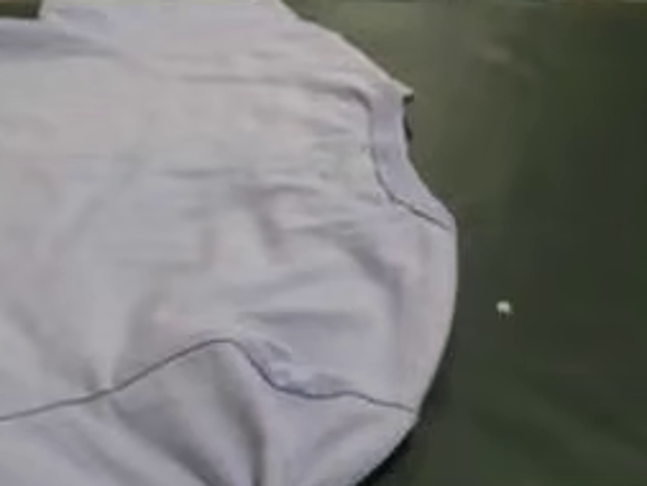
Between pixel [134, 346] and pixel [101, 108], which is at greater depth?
pixel [101, 108]

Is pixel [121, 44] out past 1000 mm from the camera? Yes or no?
no

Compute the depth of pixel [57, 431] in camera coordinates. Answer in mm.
about 255 mm

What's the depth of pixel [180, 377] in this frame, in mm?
about 266 mm

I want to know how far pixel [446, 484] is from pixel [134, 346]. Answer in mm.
about 111 mm

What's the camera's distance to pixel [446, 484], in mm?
about 250 mm

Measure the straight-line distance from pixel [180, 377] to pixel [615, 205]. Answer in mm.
about 226 mm

